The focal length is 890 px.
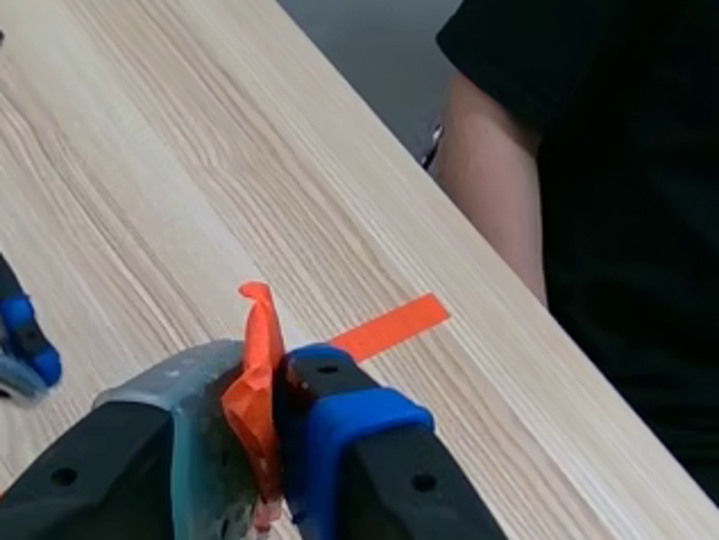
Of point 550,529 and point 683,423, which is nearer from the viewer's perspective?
point 550,529

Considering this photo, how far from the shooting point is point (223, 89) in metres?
0.59

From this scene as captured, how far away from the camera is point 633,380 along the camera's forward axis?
690 millimetres

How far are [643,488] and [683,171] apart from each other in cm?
22.0

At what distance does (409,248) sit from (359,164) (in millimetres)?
71

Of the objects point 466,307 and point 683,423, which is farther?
point 683,423

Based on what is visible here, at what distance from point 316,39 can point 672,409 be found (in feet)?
1.81

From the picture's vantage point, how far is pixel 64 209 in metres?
0.49

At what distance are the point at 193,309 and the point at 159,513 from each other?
390 mm

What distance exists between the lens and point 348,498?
0.318 ft

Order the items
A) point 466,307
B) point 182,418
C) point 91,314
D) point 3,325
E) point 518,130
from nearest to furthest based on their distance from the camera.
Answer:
1. point 182,418
2. point 3,325
3. point 91,314
4. point 466,307
5. point 518,130

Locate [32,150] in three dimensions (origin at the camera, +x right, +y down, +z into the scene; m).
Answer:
(-0.186, -0.067, 0.512)

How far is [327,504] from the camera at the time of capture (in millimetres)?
100

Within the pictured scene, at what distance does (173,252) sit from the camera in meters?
0.50

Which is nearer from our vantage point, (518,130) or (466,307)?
(466,307)

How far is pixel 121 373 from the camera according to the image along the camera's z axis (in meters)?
0.44

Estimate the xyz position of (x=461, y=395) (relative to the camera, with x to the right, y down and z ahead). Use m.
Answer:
(0.057, 0.072, 0.499)

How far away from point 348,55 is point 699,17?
0.51 metres

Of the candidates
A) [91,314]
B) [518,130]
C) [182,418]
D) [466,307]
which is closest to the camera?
[182,418]

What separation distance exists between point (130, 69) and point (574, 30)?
11.39 inches

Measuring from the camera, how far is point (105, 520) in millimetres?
82

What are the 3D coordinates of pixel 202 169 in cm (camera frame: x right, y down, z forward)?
(-9.5, -6.0, 54.4)

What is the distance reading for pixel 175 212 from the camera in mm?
517
